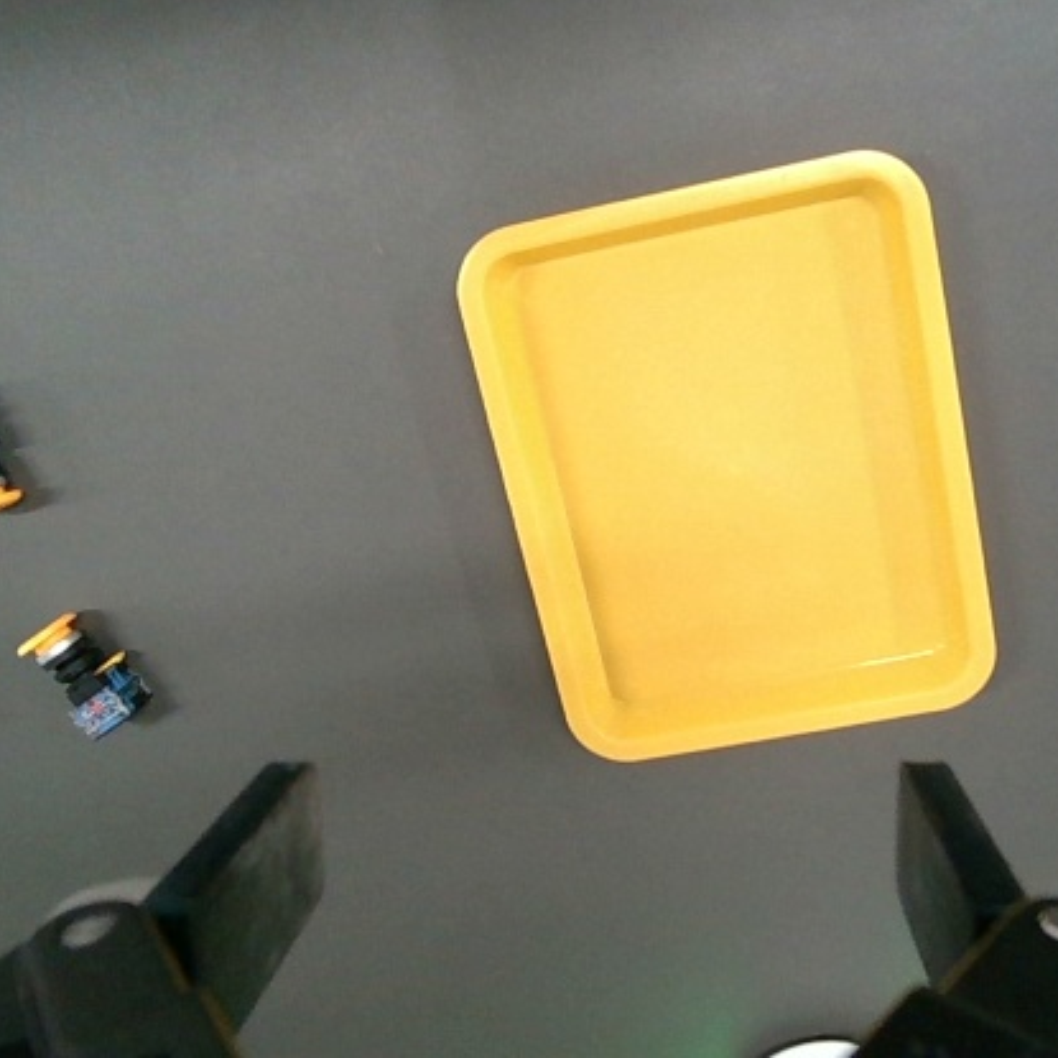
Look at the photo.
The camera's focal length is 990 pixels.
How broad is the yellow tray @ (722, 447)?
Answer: My estimate is 266 millimeters.
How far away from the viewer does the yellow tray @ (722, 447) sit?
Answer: Looks like 598 millimeters.
